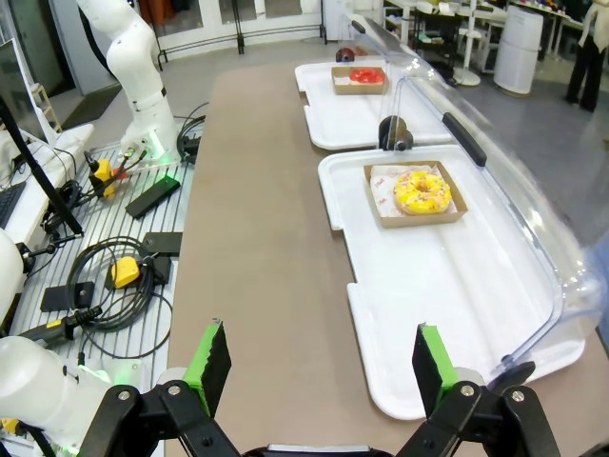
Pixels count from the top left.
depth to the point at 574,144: 7 ft
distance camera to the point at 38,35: 10 ft
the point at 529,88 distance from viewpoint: 9 ft
